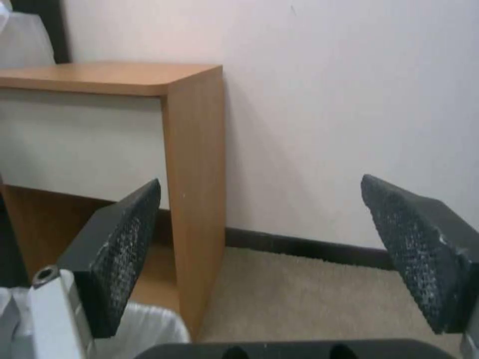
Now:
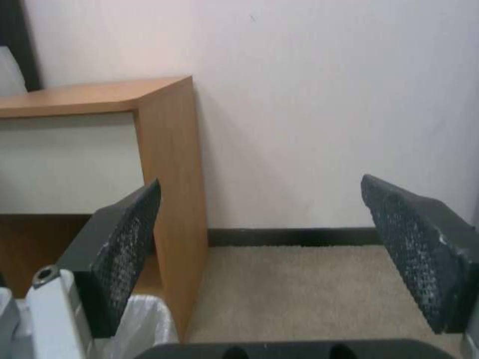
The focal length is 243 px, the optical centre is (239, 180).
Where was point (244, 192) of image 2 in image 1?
[267, 195]
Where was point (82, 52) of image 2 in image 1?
[112, 29]
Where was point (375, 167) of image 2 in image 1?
[414, 189]
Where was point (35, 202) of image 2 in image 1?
[54, 180]
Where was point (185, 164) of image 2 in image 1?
[209, 159]
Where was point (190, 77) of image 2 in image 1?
[220, 67]
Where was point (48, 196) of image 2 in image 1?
[67, 175]
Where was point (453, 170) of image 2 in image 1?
out of view
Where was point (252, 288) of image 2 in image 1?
[269, 298]
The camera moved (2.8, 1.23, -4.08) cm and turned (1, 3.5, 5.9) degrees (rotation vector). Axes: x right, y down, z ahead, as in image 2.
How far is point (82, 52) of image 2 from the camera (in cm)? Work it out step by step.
In image 1: (112, 29)
Lens distortion: small, but non-square pixels can throw off triangulation
Depth by eye ≈ 71.3 cm
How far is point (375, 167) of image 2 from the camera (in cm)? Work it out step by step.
In image 1: (414, 189)
Lens distortion: small
Corrected for the turn = (414, 189) rotated by (-1, -3.5, -5.9) degrees = (393, 176)
Parallax in x = 393 - 375 = 18 px
Pixels from centre = 393 - 239 = 154 px
Depth = (focal length * move right - pixels from centre * move ahead) / parallax = (243 * 2.8 - 154 * (-4.08)) / 18 = (680.4 - (-628.32)) / 18 = 1308.72 / 18 = 72.7 cm
